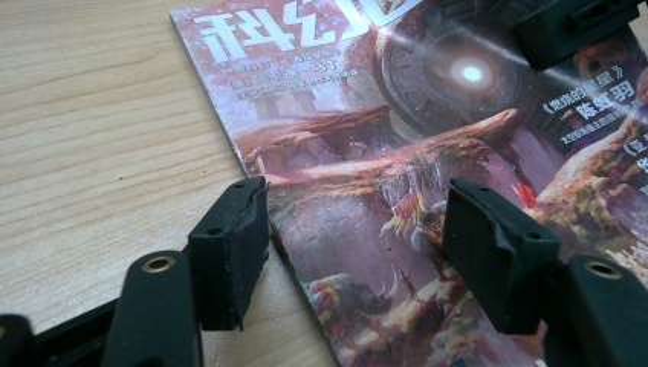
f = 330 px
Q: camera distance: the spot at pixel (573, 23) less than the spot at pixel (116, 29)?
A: yes
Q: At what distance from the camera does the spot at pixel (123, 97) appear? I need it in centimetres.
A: 13.7 centimetres
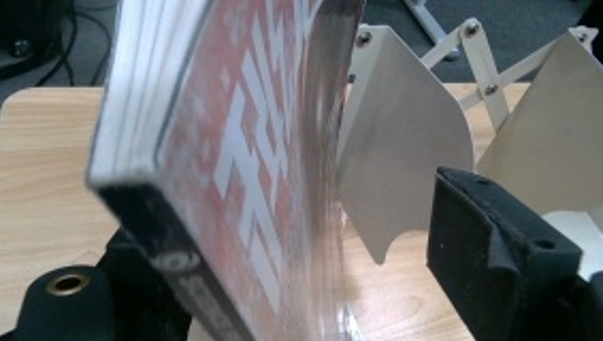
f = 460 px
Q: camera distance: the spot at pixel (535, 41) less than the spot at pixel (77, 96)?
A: no
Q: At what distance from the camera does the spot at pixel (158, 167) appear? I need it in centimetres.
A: 4.1 centimetres
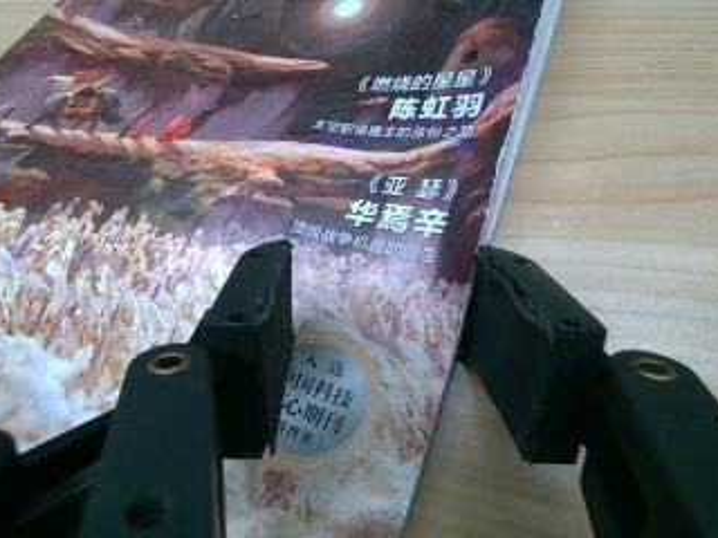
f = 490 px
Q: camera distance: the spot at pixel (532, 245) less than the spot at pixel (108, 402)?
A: no
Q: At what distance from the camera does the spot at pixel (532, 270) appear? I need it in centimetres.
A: 8.7 centimetres
